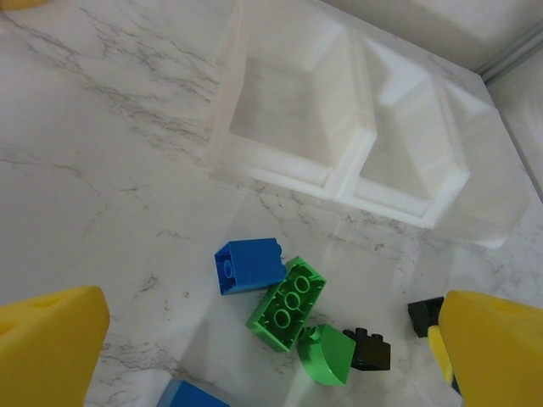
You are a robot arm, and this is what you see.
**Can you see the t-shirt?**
no

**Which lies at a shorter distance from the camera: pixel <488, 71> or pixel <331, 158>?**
Looks like pixel <331, 158>.

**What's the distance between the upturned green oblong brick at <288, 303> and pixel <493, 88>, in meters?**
Estimated: 0.73 m.

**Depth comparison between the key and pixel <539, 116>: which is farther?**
I don't see any key in this image.

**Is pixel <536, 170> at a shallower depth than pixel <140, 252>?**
no

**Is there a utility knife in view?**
no

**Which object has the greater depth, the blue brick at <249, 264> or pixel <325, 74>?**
Looks like pixel <325, 74>.

